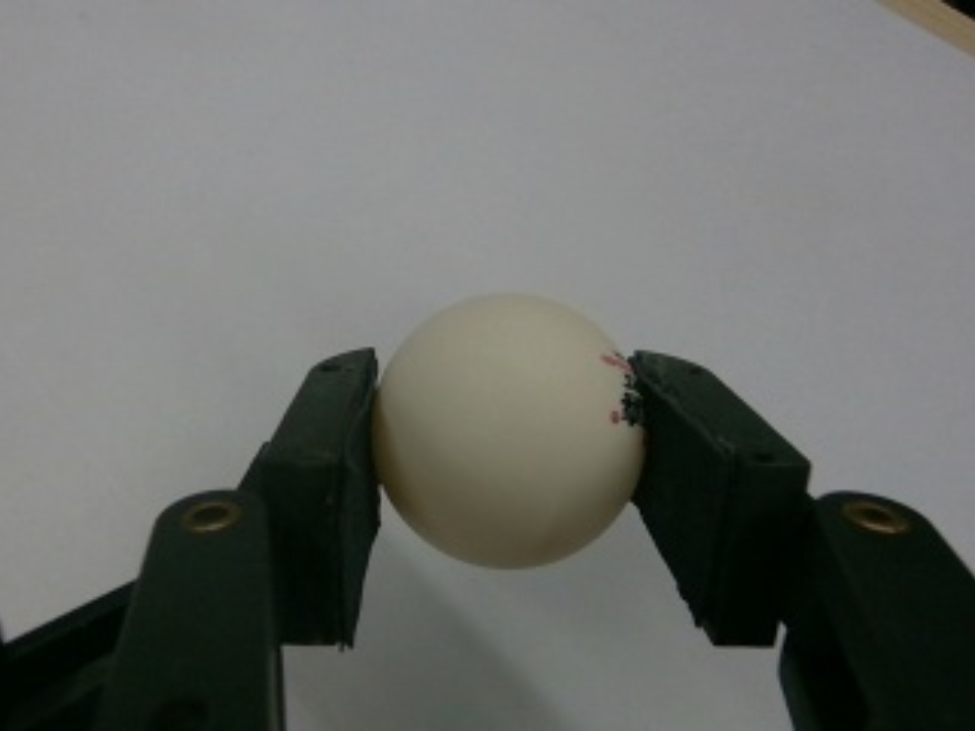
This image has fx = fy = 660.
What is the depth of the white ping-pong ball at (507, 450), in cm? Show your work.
Actual size ≈ 3.6 cm
Opposite edges: (507, 296), (507, 565)
Size in pixels = 565 - 296 = 269 px
Depth = focal length × actual size / size in pixels = 660 × 3.6 / 269 = 8.8 cm
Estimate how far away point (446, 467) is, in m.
0.082
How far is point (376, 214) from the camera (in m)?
0.198
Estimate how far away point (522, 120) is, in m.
0.229
